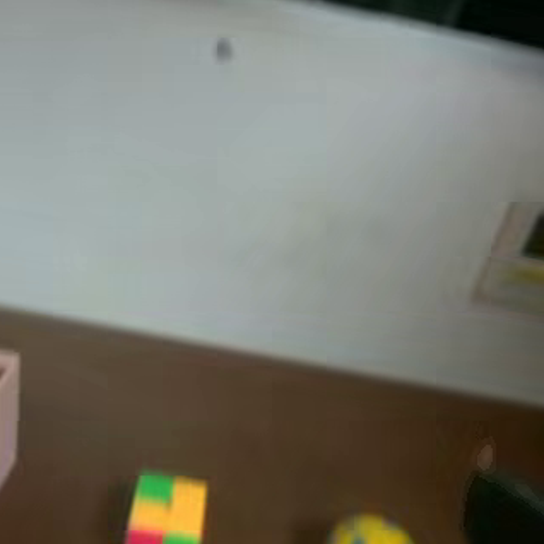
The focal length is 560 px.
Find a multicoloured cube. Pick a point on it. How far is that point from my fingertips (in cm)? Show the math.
Where the fingertips would meet: at (211, 492), depth ≈ 9.5 cm
Multicoloured cube: at (170, 496), depth ≈ 39.4 cm
Forward = object depth - fingertip depth = 39.4 - 9.5 = 29.9 cm
Right of the fingertips ≈ -3.0 cm
Down from the fingertips ≈ 11.3 cm
Distance = √(forward² + right² + down²) = √(29.9² + (-3.0)² + 11.3²) = 32.1 cm
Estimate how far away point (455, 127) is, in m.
0.568
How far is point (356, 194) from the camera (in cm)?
60.2
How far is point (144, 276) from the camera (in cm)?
65.1
